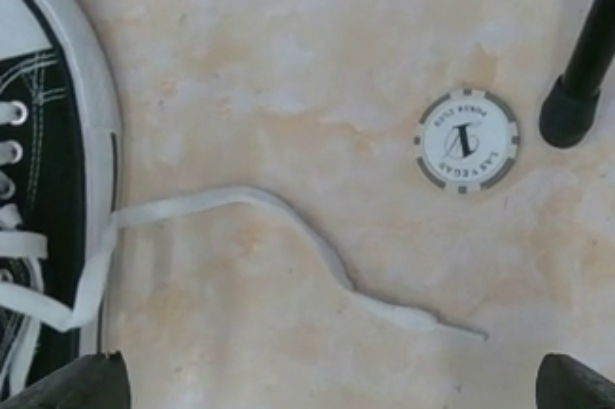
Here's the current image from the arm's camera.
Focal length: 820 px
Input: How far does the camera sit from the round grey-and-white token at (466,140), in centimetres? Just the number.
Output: 31.0
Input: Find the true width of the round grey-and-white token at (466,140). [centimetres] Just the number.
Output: 3.9
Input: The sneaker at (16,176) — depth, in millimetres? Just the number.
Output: 345
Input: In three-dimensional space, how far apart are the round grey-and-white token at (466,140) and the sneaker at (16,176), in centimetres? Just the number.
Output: 18.9
